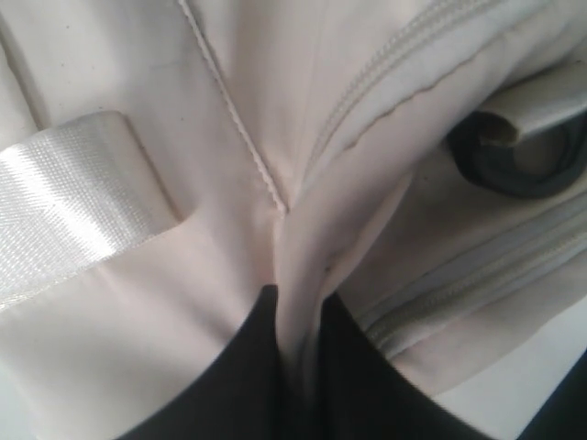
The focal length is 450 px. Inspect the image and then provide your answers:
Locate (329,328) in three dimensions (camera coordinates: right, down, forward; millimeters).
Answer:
(8, 26, 92)

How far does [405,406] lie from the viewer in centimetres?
6.7

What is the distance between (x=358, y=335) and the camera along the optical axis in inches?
3.58

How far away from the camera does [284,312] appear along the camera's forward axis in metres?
0.099

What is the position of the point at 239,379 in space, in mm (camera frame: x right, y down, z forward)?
(-9, 30, 75)

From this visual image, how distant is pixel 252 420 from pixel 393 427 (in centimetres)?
1.9

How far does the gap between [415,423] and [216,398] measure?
29 millimetres

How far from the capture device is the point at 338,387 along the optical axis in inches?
2.88

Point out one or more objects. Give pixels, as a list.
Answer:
- black D-ring (518, 160)

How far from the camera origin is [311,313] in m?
0.099

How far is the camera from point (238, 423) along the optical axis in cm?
6.3

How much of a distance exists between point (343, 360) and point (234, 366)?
19 mm

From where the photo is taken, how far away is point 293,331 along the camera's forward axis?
93mm

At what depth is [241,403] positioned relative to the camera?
6.8cm
